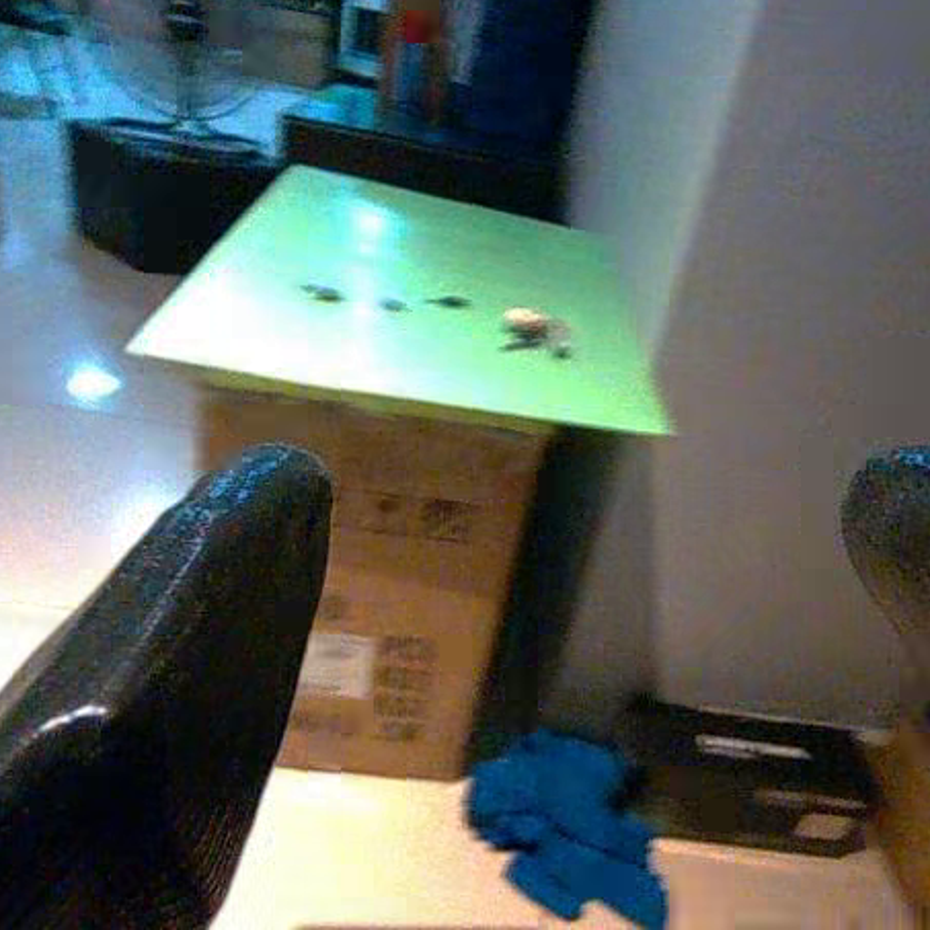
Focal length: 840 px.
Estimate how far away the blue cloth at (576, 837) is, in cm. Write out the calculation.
Actual size ≈ 16.4 cm
Endpoints: (507, 862), (637, 817)
Size in the image = sqrt((637 - 507)^2 + (862 - 817)^2) = 138 px
Distance = focal length * actual size / size in the image = 840 * 16.4 / 138 = 99.8 cm
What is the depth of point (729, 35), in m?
0.740
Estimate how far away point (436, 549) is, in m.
0.815
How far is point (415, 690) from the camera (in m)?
0.903
